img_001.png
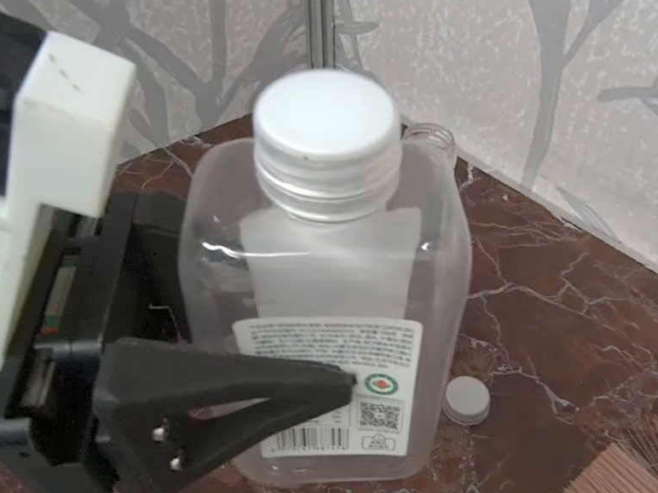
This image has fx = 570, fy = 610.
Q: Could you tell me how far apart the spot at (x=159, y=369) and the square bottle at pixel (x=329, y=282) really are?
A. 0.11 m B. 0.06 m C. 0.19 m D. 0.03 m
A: B
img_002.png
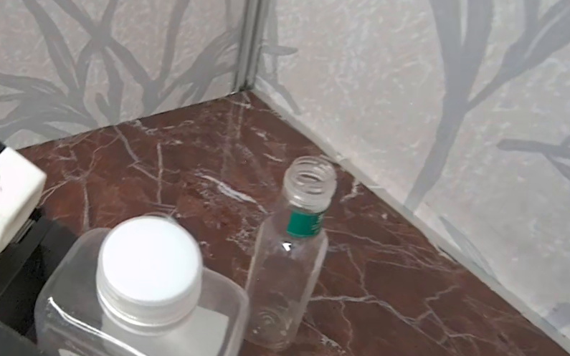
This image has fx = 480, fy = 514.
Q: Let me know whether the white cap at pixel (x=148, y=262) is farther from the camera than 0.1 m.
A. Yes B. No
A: A
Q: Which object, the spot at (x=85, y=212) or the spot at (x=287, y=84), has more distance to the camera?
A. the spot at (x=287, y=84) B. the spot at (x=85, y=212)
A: A
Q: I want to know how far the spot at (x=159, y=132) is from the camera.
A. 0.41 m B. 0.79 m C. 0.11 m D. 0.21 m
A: B
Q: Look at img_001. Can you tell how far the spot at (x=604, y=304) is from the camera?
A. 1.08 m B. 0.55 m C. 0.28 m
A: B
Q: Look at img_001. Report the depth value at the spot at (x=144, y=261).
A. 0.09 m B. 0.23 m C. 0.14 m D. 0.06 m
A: B
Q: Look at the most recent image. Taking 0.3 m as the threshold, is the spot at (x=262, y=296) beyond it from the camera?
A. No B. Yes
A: B
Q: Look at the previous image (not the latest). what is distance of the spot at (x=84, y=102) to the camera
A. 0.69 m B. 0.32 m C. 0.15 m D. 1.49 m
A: C
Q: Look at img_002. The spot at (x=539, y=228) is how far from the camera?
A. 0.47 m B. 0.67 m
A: B
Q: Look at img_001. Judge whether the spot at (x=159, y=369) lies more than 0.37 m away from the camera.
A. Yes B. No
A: B
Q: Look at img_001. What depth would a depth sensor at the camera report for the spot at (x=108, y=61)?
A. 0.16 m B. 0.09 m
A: A
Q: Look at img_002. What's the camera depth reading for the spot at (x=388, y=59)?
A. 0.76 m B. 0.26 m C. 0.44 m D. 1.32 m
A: A
